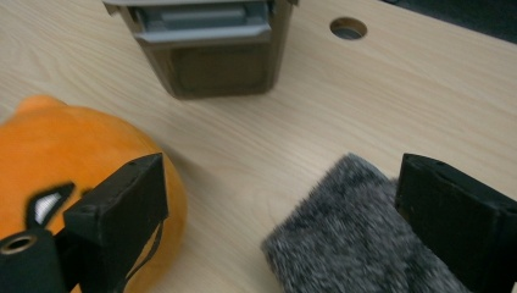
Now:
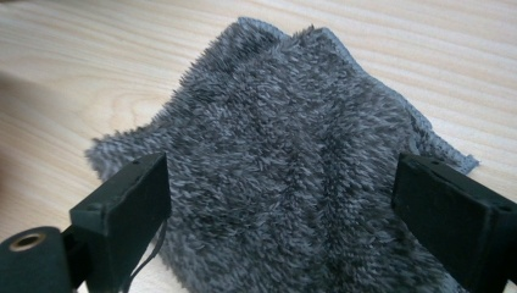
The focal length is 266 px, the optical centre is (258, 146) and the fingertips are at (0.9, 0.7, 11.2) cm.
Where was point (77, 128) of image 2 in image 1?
[230, 208]
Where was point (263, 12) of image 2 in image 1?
[364, 147]
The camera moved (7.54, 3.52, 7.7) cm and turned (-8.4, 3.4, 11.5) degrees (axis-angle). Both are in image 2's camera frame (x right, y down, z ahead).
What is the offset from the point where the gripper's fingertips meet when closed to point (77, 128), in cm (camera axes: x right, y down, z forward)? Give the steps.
In image 1: (230, 208)
Lens distortion: small
With the camera's turn undone = (230, 208) rotated by (8.4, -3.4, -11.5) degrees = (224, 174)
Shift in x = 224 - 77 = 147 px
Pixels from centre = 224 - 258 = -34 px
Depth = (focal length * move right - pixels from centre * move ahead) / shift = (266 * 7.54 - (-34) * 7.7) / 147 = (2005.64 - (-261.8)) / 147 = 2267.44 / 147 = 15.4 cm
Right of the camera = (x - centre x) * depth / focal length = (77 - 258) * 15.4 / 266 = -10.5 cm
Down from the camera = (y - centre y) * depth / focal length = (128 - 146) * 15.4 / 266 = -1.0 cm
From the fingertips = (right, down, depth) - fingertips = (-10.5, -1.0, 15.4) - (0.9, 0.7, 11.2) = (-11.4, -1.7, 4.2) cm
Between the fingers? no
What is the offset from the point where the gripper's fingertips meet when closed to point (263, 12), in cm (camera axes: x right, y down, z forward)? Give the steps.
In image 1: (364, 147)
Lens distortion: small
With the camera's turn undone = (364, 147) rotated by (8.4, -3.4, -11.5) degrees = (342, 89)
Shift in x = 342 - 263 = 79 px
Pixels from centre = 342 - 258 = 84 px
Depth = (focal length * move right - pixels from centre * move ahead) / shift = (266 * 7.54 - 84 * 7.7) / 79 = (2005.64 - 646.8) / 79 = 1358.84 / 79 = 17.2 cm
Right of the camera = (x - centre x) * depth / focal length = (263 - 258) * 17.2 / 266 = 0.3 cm
Down from the camera = (y - centre y) * depth / focal length = (12 - 146) * 17.2 / 266 = -8.7 cm
From the fingertips = (right, down, depth) - fingertips = (0.3, -8.7, 17.2) - (0.9, 0.7, 11.2) = (-0.6, -9.4, 6.0) cm
Between the fingers? no
